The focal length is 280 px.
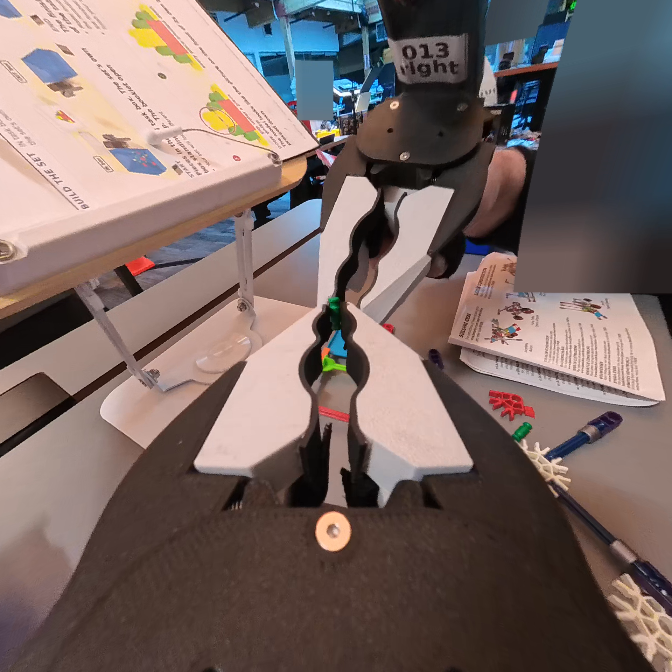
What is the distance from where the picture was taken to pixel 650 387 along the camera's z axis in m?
0.207

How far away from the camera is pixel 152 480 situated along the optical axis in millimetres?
61

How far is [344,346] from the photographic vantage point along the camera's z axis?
0.986 ft

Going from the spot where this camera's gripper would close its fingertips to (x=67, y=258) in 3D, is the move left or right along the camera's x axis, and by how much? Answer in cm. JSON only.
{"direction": "left", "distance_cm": 14.4}

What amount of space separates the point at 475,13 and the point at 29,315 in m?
1.415

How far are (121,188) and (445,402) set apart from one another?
0.773 feet

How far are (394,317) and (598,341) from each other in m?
0.184

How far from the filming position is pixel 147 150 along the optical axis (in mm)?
206

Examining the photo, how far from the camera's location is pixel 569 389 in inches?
9.16

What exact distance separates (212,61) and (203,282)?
0.297m

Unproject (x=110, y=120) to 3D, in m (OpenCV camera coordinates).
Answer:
(-0.160, -0.153, 0.199)

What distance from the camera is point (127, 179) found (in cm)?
19.1

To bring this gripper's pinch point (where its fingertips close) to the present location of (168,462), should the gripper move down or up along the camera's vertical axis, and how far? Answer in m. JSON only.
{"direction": "down", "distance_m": 0.044}

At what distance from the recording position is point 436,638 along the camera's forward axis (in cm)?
3.8

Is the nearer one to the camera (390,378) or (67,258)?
(390,378)

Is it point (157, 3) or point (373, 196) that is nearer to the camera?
point (373, 196)

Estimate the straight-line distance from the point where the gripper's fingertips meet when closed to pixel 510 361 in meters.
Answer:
0.198

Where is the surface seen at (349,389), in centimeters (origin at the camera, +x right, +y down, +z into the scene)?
(1.3, 5.0, 26.5)

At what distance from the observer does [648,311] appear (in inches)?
11.27

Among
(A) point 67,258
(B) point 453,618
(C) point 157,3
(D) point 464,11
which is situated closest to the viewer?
(B) point 453,618

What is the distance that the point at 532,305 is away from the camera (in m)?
0.286

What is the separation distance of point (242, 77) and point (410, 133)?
8.97 inches

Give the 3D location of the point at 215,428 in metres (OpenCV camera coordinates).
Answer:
(-0.031, 0.024, 0.072)

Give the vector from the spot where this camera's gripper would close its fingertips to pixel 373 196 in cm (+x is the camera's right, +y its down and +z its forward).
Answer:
(2.2, -6.6, 1.3)

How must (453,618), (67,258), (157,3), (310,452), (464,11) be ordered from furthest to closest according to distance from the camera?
(157,3)
(67,258)
(464,11)
(310,452)
(453,618)

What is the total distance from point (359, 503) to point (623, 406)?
214 millimetres

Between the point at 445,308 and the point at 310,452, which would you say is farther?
the point at 445,308
